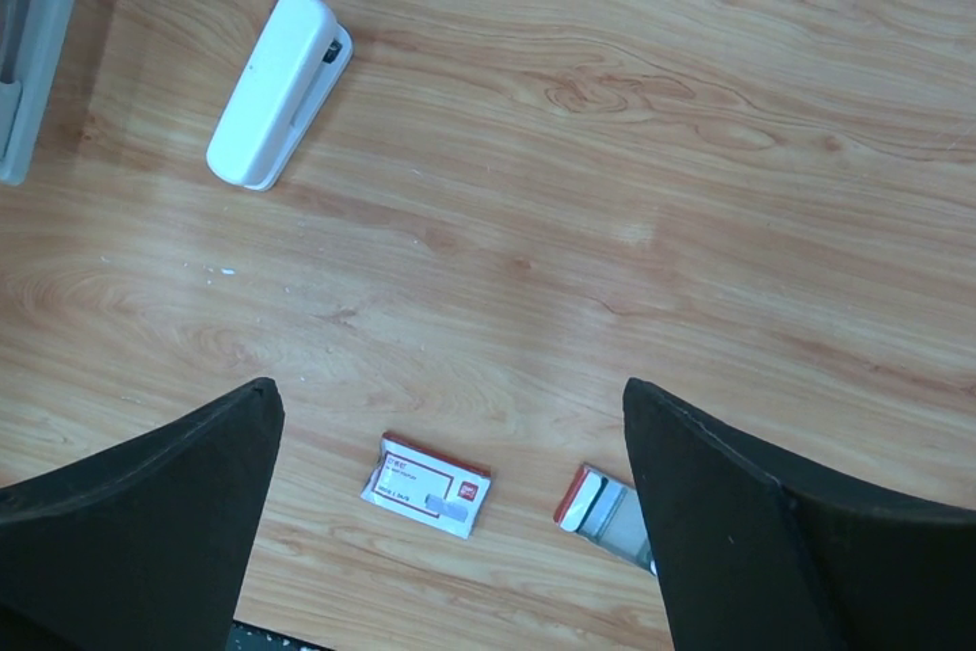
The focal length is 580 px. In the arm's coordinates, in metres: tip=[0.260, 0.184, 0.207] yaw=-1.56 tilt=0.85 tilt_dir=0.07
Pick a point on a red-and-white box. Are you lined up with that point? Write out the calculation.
Red-and-white box: at (427, 487)
Where the gripper would land if lowered straight down: (469, 341)
Gap right in the picture ~ -0.024 m
Gap up in the picture ~ -0.084 m
Picture right, in the arm's axes = (cos(yaw), sin(yaw)) = (cos(-1.56), sin(-1.56)) = (0.011, -1.000)
Picture up, in the arm's axes = (-sin(yaw), cos(yaw)) = (1.000, 0.011)
Move = gap right * picture right + gap up * picture up = -0.024 * (0.011, -1.000) + (-0.084) * (1.000, 0.011) = (-0.084, 0.023) m
Goal = tip + move = (0.260, 0.184) + (-0.084, 0.023) = (0.176, 0.207) m
Distance to move = sqrt((-0.084)**2 + 0.023**2) = 0.087 m
Lined up (within 0.02 m)? 0.087 >= 0.02, so no
